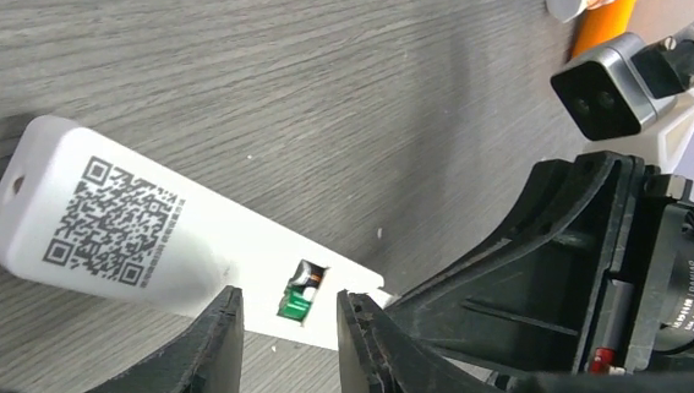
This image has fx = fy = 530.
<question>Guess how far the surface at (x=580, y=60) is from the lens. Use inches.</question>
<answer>10.2</answer>
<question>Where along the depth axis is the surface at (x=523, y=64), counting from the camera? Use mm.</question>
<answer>377</answer>
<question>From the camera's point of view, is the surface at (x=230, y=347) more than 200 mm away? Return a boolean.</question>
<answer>false</answer>
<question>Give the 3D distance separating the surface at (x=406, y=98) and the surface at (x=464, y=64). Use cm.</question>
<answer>6.3</answer>
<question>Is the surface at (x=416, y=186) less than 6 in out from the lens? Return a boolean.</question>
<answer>false</answer>
